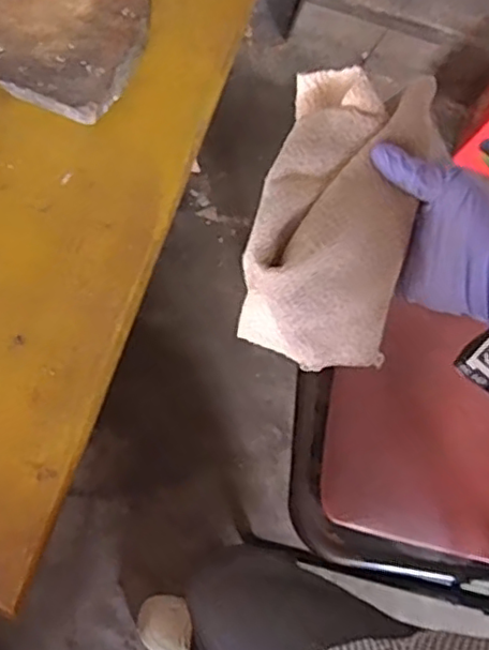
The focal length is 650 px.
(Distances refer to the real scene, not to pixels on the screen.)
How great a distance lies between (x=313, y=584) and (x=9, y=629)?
0.677 meters

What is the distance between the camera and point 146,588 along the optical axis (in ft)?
3.877

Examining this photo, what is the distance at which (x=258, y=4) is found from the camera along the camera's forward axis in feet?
4.749

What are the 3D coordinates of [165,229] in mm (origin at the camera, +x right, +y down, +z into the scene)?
(-105, -127, 843)

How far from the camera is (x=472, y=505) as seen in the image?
3.010ft

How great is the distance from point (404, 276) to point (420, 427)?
47.8cm

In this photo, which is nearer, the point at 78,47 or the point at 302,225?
the point at 302,225

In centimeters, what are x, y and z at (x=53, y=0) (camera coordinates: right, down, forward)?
(-27.2, -46.5, 85.9)

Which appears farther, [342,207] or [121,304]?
[121,304]

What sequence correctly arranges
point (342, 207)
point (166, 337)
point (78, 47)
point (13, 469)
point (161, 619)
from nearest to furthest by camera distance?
point (342, 207) → point (13, 469) → point (78, 47) → point (161, 619) → point (166, 337)

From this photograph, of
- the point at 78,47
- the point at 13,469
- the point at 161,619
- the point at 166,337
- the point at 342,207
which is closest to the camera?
the point at 342,207

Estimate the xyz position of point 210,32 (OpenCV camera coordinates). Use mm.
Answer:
(-49, -427, 913)

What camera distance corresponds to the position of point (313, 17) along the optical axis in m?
1.382

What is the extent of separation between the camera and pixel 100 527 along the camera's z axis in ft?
3.873

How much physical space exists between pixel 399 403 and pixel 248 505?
1.480 ft

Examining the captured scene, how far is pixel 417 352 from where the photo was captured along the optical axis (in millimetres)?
921

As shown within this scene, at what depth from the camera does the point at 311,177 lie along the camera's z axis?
445 millimetres

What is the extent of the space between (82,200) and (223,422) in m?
0.591

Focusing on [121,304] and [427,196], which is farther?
[121,304]

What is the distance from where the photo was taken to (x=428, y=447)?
922mm

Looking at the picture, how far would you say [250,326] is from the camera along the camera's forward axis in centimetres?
48.6

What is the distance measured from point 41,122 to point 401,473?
66.7 centimetres

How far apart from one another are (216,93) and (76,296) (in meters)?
0.346
